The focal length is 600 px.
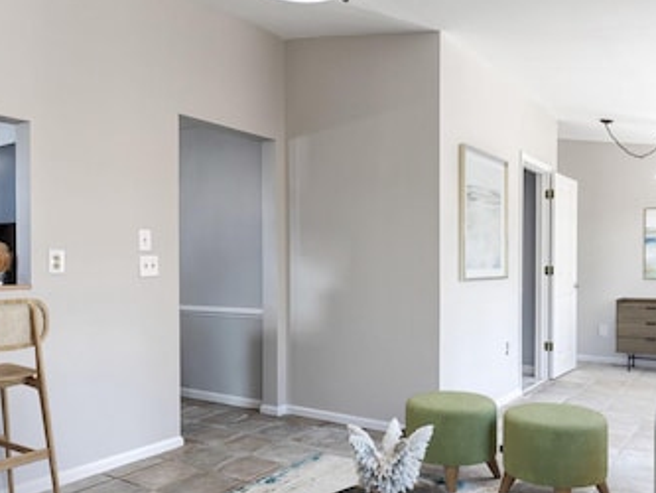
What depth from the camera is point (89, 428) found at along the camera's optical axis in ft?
11.5

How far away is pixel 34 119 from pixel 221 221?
6.81 feet

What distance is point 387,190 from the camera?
4304mm

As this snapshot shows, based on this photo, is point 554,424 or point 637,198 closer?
point 554,424

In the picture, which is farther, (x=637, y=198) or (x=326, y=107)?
(x=637, y=198)

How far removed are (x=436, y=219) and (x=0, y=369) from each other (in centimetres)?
268

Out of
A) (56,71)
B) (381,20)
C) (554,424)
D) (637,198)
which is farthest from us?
(637,198)

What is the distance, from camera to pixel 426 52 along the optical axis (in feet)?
13.7

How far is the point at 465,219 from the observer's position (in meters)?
4.38

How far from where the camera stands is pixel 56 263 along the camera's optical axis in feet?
11.0

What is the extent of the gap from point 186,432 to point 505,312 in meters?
2.76

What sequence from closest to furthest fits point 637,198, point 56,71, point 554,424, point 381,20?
point 554,424 < point 56,71 < point 381,20 < point 637,198

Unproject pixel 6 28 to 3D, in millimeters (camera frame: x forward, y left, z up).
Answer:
(3179, 1567, 1065)

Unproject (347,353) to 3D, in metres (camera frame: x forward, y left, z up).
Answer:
(4.43, -0.16, -0.81)

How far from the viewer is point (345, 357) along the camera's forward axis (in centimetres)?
444

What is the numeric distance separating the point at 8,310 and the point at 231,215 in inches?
97.1

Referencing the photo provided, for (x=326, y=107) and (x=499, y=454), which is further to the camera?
(x=326, y=107)

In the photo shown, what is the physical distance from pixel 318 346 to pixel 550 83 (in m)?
2.91

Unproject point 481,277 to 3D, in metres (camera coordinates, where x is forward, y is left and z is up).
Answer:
(4.61, -1.23, -0.25)

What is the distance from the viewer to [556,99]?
17.9 ft

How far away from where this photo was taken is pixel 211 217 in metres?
5.26

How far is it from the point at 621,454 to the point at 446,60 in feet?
9.54

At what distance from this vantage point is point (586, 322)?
7.26 meters
